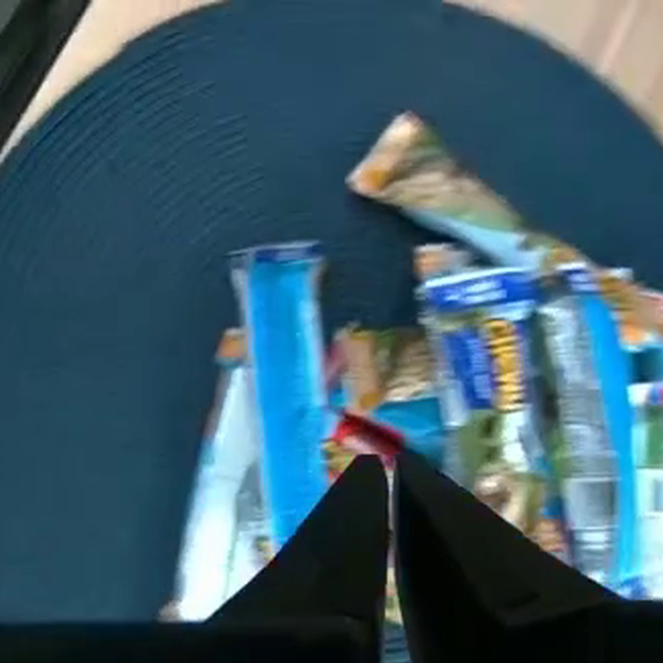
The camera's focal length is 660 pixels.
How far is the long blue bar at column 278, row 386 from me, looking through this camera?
10.6 in
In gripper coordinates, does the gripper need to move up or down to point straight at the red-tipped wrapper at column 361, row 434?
down
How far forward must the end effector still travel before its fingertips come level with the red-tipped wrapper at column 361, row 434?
5.8 in
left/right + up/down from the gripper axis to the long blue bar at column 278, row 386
1.1 in left, 1.8 in down
